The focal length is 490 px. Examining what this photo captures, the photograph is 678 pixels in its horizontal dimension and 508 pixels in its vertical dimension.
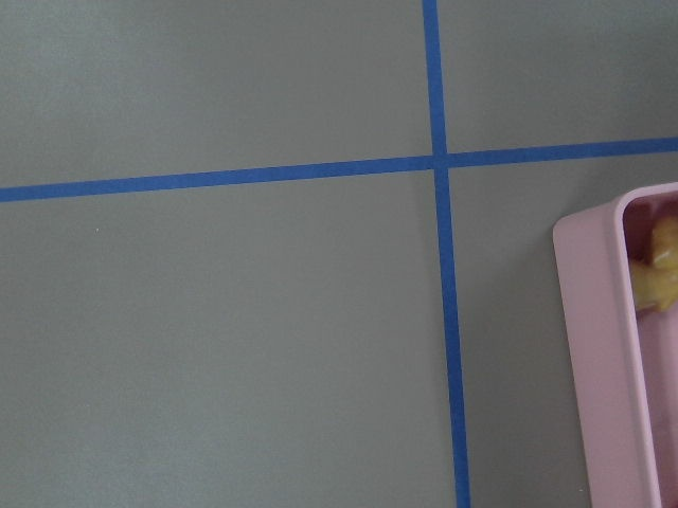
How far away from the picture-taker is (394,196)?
0.345 meters

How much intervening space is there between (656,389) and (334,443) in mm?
227

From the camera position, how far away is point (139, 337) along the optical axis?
351 millimetres

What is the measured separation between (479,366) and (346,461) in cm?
11.5

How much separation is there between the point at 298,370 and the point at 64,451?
0.589 ft

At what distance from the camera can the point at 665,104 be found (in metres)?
0.339

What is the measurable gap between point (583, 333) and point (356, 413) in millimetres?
159

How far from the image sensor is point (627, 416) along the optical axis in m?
0.262

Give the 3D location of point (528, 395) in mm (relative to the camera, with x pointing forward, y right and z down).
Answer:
(346, 132, 97)

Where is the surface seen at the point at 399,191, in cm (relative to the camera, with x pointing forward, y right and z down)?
(34.5, 4.2, -4.6)

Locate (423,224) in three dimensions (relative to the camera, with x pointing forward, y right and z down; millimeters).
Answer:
(345, 59, -22)

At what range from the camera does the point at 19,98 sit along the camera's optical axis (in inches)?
13.78

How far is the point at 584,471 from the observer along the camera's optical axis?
1.133 ft

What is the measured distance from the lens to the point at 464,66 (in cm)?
34.2

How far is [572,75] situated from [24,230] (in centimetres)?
40.1

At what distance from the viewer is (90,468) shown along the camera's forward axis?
1.161 feet

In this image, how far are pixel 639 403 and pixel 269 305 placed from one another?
0.228 m

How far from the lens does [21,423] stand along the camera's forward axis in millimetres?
355
